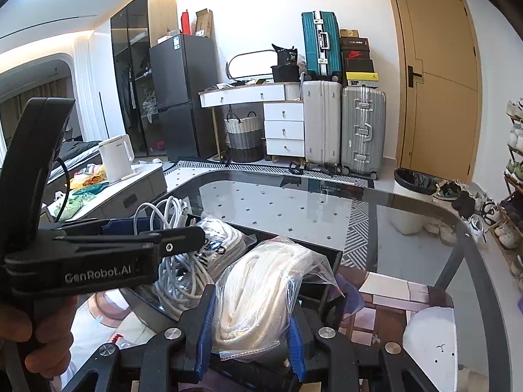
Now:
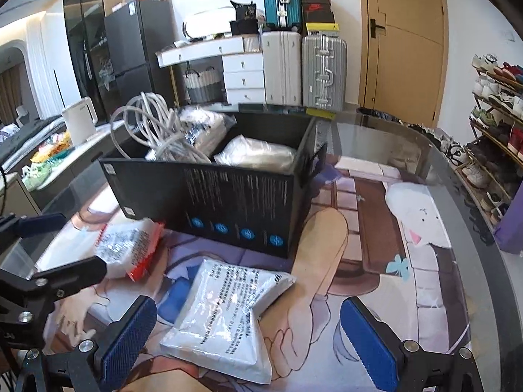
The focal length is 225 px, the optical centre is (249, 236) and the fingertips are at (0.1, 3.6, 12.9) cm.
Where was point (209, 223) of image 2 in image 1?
[215, 366]
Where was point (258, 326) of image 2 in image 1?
out of view
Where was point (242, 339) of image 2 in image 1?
out of view
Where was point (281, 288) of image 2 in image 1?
out of view
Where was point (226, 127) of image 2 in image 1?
[247, 245]
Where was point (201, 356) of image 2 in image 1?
out of view
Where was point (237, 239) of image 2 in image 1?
[240, 382]
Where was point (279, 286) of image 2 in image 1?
out of view
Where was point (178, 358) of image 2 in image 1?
out of view
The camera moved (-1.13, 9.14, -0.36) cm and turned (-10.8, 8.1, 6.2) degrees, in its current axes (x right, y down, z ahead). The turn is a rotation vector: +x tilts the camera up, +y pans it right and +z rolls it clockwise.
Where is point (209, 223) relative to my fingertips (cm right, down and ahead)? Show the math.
Same point in image 1: (215, 366)
Lens distortion: too large to triangulate
Depth by eye ~ 17.2 cm
Right of the camera = (x - centre x) * depth / focal length = (209 - 249) * 17.2 / 225 = -3.1 cm
Down from the camera = (y - centre y) * depth / focal length = (223 - 236) * 17.2 / 225 = -1.0 cm
Offset = (right, down, depth) - fingertips = (-3.1, -1.0, 17.2) - (0.1, 3.6, 12.9) = (-3.2, -4.6, 4.3) cm
Between the fingers? no
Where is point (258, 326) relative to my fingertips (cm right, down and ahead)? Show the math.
Same point in image 1: out of view, so can't triangulate
Depth by eye ~ 12.4 cm
Right of the camera ~ 0.5 cm
Down from the camera ~ 5.3 cm
Offset = (right, down, depth) - fingertips = (0.5, 5.3, 12.4) - (0.1, 3.6, 12.9) = (0.4, 1.7, -0.5) cm
Between the fingers? maybe
